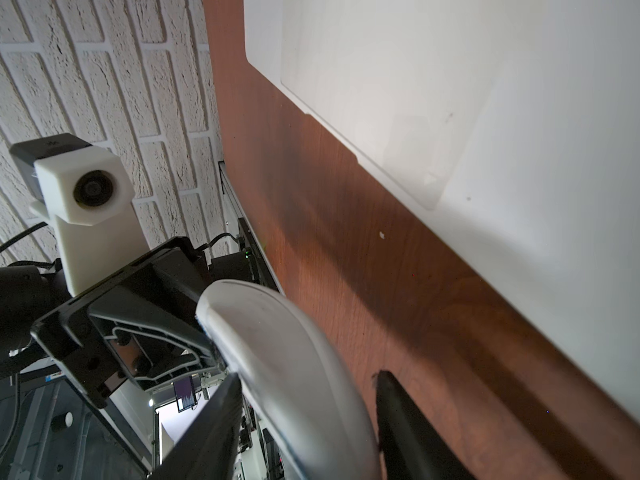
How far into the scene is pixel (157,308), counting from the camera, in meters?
0.149 m

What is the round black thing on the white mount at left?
A camera lens

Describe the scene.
A gripper with black fingers holds a smooth white and grey object above a reddish-brown wooden surface with a white board or sheet on it. To the left is black and white robotic equipment with a small camera, in front of a white brick wall. The view is tilted, and more equipment is visible in the background.

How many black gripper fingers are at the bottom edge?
Two

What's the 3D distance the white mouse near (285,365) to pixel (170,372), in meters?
0.110 m

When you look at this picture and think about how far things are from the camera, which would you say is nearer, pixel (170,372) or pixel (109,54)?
pixel (170,372)

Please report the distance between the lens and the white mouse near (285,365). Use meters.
0.088 m

